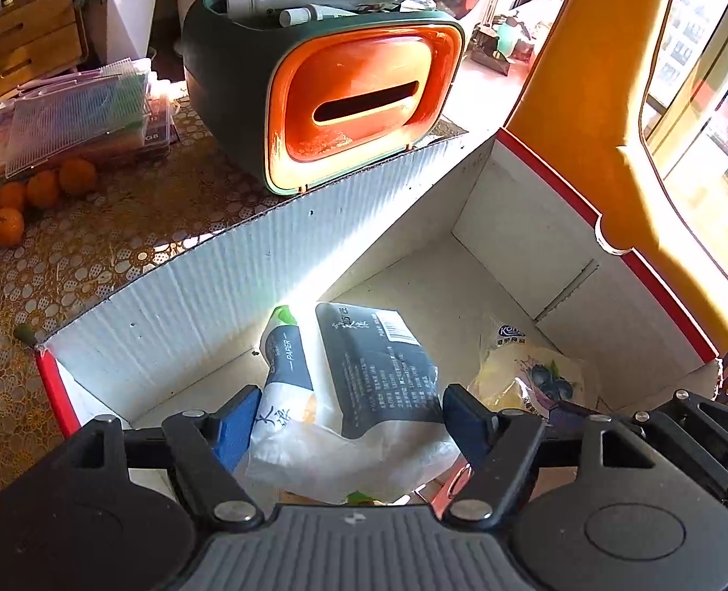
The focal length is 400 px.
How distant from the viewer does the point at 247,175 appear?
0.326 metres

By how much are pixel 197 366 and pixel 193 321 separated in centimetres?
4.5

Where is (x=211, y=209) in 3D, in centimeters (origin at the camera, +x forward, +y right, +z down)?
(30.0, -12.2, -6.8)

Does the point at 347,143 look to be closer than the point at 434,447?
No

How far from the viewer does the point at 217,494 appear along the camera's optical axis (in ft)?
0.207

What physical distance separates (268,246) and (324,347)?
0.177 ft

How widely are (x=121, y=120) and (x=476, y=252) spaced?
32.2 cm

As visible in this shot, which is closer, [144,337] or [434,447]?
[434,447]

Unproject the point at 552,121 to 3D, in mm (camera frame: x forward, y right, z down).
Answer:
(497, 273, -250)

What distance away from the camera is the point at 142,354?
166 millimetres

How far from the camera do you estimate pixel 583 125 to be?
18.27 inches

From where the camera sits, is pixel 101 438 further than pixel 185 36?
No

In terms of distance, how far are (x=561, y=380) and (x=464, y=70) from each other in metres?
1.983

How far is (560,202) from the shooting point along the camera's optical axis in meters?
0.225

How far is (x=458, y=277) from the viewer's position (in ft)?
0.990

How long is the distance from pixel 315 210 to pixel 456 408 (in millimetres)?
108

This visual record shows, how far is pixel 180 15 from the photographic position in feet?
3.881

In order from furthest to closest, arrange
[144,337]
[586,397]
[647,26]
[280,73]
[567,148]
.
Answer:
[567,148]
[647,26]
[586,397]
[280,73]
[144,337]

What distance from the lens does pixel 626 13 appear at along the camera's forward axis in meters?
0.333

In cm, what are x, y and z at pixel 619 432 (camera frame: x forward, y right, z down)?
(7.9, 6.2, 3.3)

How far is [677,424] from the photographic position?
5.43 inches

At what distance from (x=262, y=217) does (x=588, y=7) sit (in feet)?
1.701

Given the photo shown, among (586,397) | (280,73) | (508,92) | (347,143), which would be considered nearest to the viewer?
(280,73)
